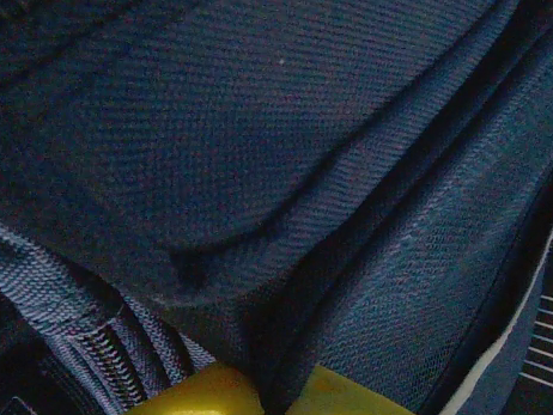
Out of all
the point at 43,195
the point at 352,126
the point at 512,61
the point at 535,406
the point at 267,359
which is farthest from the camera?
the point at 535,406

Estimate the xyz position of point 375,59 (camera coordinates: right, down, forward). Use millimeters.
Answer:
(23, -34, 109)

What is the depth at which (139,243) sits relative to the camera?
7.2 centimetres

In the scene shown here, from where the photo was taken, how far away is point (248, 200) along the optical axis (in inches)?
3.38

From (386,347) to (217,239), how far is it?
63mm

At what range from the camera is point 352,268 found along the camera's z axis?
91 millimetres

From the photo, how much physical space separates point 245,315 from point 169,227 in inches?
0.85

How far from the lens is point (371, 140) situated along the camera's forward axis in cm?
10.3

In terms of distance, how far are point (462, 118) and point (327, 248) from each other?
2.07 inches

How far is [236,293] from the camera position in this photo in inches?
3.19

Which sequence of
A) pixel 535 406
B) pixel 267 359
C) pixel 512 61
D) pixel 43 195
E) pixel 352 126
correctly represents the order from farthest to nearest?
1. pixel 535 406
2. pixel 512 61
3. pixel 352 126
4. pixel 267 359
5. pixel 43 195

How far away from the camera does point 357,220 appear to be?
9.8 cm

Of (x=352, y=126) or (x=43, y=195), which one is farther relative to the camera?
(x=352, y=126)

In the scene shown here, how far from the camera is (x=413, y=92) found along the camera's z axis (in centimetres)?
11.4

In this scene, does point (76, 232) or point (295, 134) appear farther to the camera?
point (295, 134)

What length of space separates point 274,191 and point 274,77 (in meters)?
0.023

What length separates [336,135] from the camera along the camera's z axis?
101mm

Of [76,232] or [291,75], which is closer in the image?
[76,232]

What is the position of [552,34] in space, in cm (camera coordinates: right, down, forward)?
(8.0, -5.0, 13.6)

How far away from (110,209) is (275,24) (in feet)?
0.158

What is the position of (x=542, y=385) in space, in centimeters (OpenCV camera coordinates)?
(35.9, 24.0, 62.3)

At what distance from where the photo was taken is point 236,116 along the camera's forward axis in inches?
3.40

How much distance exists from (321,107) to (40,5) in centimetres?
5.6
